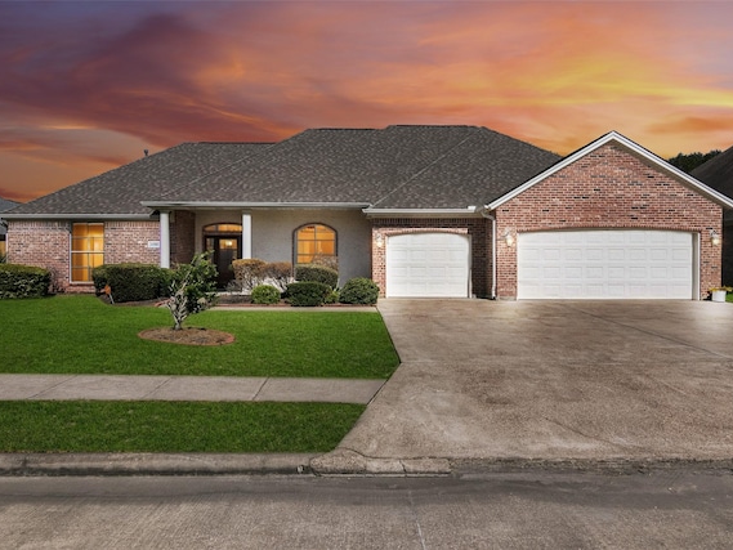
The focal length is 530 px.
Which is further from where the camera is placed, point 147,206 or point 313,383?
point 147,206

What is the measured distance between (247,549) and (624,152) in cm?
1849

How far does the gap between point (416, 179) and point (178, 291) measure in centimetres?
1222

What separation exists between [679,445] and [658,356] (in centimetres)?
443

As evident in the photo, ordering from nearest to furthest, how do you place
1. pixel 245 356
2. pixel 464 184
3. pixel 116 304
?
pixel 245 356, pixel 116 304, pixel 464 184

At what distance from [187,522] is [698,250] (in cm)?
1963

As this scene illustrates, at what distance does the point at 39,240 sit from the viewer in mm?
20749

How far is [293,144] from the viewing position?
24917 mm

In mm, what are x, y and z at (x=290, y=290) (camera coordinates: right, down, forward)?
(-2464, 499, 17140)

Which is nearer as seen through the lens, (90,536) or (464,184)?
(90,536)

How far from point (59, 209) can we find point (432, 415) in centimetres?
1984

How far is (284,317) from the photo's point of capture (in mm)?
14261

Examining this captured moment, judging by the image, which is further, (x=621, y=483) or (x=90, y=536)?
(x=621, y=483)

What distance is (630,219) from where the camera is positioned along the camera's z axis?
60.4 feet

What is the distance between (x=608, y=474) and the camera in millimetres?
4903

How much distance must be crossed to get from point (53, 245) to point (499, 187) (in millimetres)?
17673

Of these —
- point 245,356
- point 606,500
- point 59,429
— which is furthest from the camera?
point 245,356

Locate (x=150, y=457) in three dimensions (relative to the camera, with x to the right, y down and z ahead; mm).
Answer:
(-1970, 1664, 4792)

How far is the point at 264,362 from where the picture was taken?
8756mm

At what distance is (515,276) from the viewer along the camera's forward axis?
18613 millimetres

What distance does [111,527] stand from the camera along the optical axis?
3808 mm

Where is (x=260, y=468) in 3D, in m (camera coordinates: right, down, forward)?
(-0.95, 1.73, 4.74)

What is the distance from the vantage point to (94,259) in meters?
21.1
